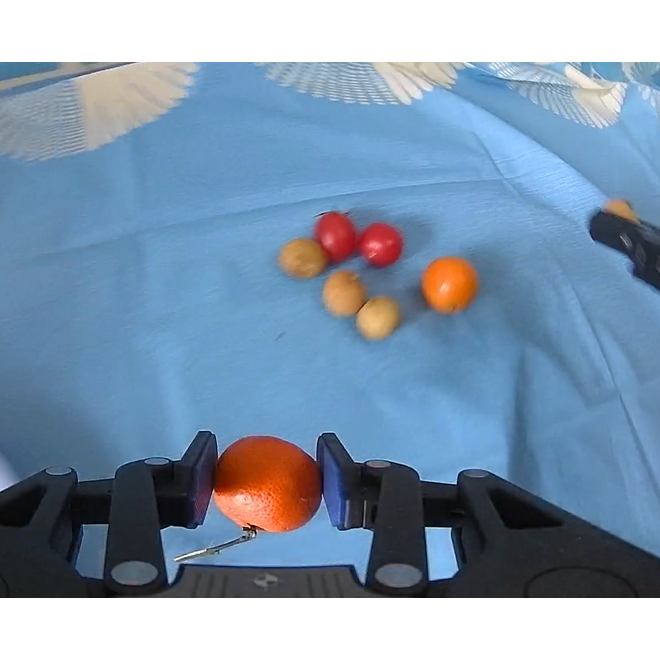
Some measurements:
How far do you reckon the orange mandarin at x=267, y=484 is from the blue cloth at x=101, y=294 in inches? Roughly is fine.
8 inches
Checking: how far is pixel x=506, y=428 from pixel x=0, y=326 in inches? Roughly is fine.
13 inches
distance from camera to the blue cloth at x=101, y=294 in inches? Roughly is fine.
11 inches
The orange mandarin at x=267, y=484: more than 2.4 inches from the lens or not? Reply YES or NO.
YES
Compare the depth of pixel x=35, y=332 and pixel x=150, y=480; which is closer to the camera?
pixel x=150, y=480
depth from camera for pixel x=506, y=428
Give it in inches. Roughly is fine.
10 inches
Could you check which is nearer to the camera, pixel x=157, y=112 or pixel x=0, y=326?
pixel x=0, y=326
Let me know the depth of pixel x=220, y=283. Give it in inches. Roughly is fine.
11 inches
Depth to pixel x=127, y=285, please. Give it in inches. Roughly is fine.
11 inches
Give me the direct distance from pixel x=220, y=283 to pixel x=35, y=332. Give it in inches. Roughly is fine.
5 inches
